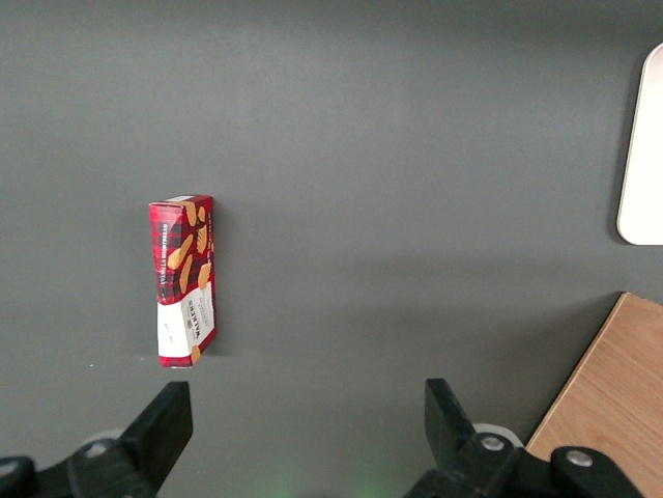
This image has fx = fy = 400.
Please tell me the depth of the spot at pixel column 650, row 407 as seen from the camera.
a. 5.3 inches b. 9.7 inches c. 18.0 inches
c
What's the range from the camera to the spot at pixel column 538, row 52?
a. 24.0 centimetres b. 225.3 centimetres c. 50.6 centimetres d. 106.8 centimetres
c
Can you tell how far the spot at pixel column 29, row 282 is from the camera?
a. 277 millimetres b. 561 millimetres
b
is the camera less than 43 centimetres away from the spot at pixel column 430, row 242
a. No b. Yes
a
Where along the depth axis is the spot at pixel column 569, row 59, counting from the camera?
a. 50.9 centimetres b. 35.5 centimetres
a
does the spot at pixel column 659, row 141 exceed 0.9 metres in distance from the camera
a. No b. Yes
a
